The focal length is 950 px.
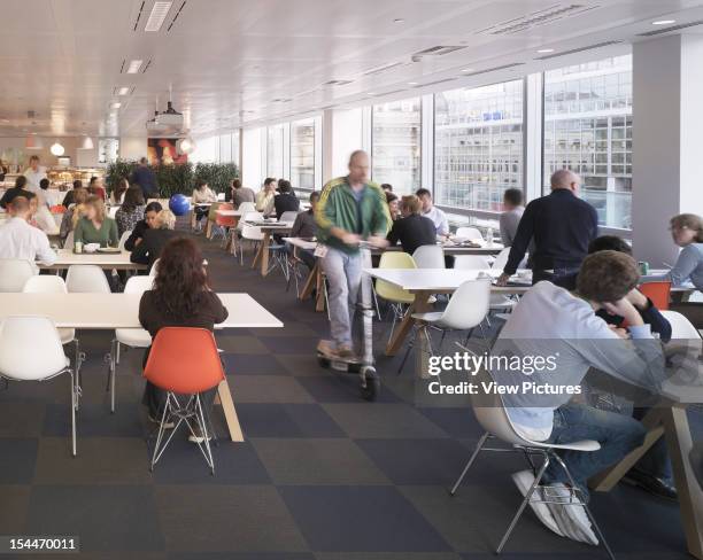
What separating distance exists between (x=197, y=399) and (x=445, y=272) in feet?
10.1

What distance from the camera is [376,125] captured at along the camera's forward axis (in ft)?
64.0

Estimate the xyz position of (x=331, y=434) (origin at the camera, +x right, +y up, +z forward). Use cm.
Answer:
(-12, -89, 548)

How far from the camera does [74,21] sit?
8125 mm

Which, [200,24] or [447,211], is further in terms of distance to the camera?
[447,211]

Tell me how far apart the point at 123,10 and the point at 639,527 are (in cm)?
571

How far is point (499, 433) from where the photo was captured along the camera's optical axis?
3834mm

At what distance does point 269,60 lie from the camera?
35.6 feet

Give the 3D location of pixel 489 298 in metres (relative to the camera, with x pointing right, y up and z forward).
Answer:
(1.07, -0.15, 7.30)

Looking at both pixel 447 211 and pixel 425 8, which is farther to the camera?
pixel 447 211

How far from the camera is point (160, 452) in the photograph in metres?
4.82

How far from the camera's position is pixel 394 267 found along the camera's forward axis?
797cm

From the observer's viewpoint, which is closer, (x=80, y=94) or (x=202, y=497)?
(x=202, y=497)

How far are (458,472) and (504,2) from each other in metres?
3.83

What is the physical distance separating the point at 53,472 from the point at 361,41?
19.1 ft

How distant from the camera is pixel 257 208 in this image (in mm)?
18328

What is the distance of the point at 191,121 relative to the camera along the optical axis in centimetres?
2358

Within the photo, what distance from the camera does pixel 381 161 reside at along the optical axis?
1933cm

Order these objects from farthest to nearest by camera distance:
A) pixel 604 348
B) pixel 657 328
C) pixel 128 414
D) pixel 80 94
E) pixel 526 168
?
pixel 80 94, pixel 526 168, pixel 128 414, pixel 657 328, pixel 604 348

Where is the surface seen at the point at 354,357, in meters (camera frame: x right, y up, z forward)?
(0.02, -0.56, 6.88)

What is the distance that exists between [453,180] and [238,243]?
4.38 metres

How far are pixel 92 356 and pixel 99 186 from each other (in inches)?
386

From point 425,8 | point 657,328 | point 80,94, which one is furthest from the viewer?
point 80,94
